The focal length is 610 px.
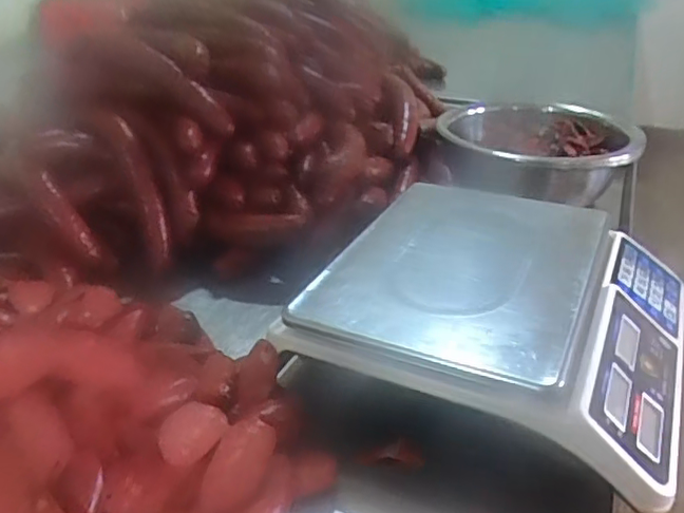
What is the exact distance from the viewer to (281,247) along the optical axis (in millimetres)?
738

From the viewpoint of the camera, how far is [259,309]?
698 millimetres

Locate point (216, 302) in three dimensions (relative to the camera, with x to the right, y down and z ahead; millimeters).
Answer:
(-148, 54, 723)

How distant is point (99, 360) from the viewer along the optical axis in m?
0.453

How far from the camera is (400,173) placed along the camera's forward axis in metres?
0.889

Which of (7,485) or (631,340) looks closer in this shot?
(7,485)

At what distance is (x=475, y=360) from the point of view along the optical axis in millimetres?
455

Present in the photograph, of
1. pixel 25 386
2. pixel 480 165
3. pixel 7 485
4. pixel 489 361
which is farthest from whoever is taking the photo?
pixel 480 165

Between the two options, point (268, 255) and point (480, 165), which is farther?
point (480, 165)

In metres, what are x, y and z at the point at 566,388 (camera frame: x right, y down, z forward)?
(0.157, 0.093, 0.429)

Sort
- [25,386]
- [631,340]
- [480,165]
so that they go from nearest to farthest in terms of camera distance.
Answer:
[25,386] < [631,340] < [480,165]

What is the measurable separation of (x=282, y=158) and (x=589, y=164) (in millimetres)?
441

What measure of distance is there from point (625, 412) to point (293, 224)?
410 mm

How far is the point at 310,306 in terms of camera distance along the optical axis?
1.659 feet

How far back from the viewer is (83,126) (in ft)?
2.417

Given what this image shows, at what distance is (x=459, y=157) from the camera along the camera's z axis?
87.8 cm

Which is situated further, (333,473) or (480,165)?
(480,165)

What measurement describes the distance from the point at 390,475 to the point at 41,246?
0.491 meters

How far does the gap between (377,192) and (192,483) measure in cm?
49.3

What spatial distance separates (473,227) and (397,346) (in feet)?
0.676

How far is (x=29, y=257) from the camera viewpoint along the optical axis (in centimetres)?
72.9

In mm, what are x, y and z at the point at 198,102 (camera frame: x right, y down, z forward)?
(-174, -187, 743)

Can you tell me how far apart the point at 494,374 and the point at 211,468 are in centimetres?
21.5
